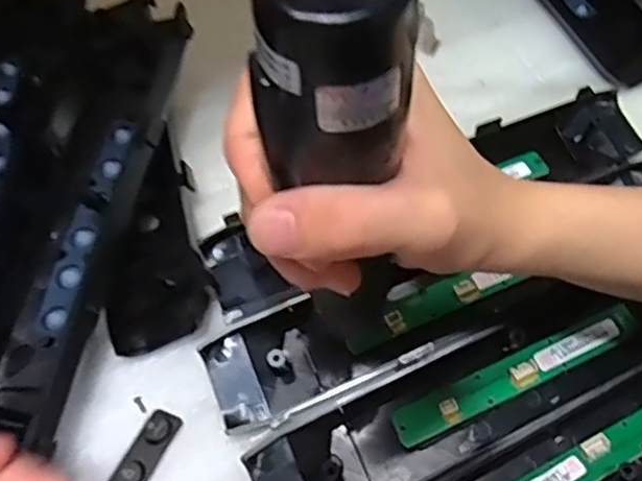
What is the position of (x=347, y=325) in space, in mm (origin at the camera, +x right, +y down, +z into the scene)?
(16, 44, 358)

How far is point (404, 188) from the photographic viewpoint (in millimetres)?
190

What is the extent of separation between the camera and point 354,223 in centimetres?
18.2

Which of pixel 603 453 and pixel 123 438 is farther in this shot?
pixel 123 438

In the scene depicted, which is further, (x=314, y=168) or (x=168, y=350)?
(x=168, y=350)

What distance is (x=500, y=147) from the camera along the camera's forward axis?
15.90 inches

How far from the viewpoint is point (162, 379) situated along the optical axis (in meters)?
0.36

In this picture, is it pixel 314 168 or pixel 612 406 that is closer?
pixel 314 168

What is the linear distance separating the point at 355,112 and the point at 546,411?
0.766ft

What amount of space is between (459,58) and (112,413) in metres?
0.32

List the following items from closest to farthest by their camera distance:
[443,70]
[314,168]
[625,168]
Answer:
[314,168] → [625,168] → [443,70]

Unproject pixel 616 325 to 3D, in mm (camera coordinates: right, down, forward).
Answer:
(159, 46, 336)

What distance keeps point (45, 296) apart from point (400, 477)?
0.660 ft

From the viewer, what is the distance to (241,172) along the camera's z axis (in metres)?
0.20

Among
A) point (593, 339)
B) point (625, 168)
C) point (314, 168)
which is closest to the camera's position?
point (314, 168)

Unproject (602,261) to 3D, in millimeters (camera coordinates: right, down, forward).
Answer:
(109, 8, 241)

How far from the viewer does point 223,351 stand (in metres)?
0.36

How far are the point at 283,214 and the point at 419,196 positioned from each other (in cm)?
3.9

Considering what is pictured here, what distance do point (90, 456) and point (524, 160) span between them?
0.28m

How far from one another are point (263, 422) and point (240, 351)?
0.04m

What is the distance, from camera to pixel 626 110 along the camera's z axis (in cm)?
40.8

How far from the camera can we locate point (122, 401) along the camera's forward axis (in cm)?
36.0

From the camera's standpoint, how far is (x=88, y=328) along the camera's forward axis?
342 millimetres
